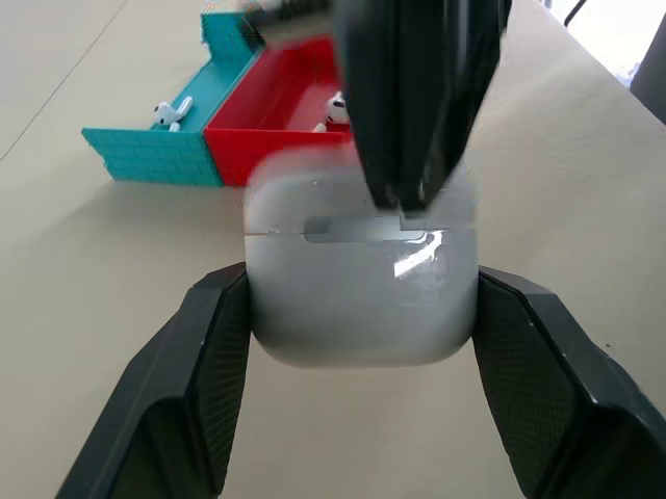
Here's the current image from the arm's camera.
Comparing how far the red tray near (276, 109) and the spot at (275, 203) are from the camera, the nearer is the spot at (275, 203).
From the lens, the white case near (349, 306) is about 0.084m away.
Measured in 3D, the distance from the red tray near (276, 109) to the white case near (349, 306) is 0.252m.
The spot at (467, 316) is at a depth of 0.085m.
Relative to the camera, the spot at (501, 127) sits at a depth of 0.265m.
